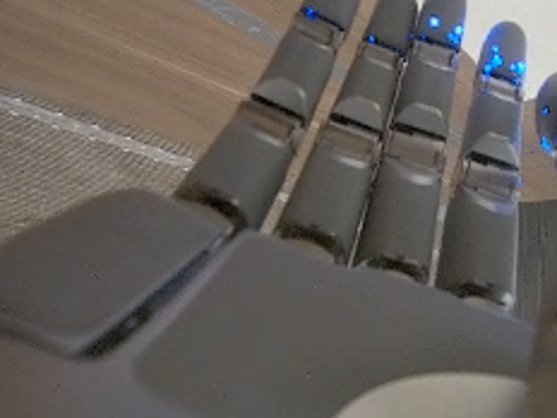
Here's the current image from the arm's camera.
Which object, the spot at (166, 63) or the spot at (138, 205), has more distance to the camera?
the spot at (166, 63)
Determine the additional camera distance of the spot at (61, 202) over the spot at (385, 332).
48.0 cm
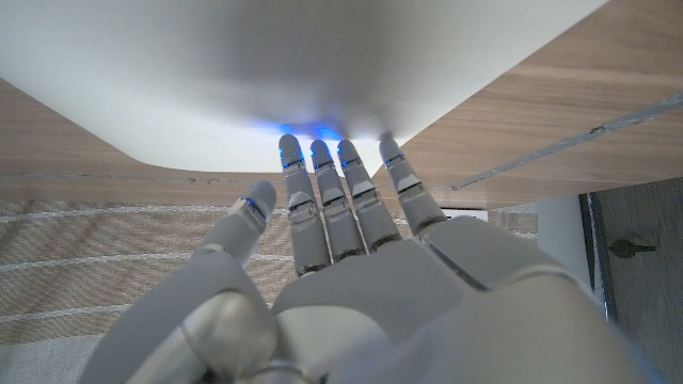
Which object, the spot at (495, 160) or the file at pixel (320, 64), has more distance to the camera?
the spot at (495, 160)
Determine the additional camera distance of the spot at (78, 175) over the spot at (75, 145).
11.5 cm
